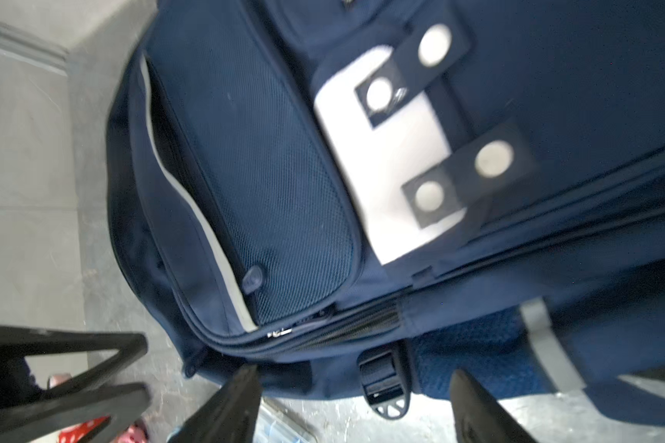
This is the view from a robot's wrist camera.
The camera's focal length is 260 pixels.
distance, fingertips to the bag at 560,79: 14.4 cm
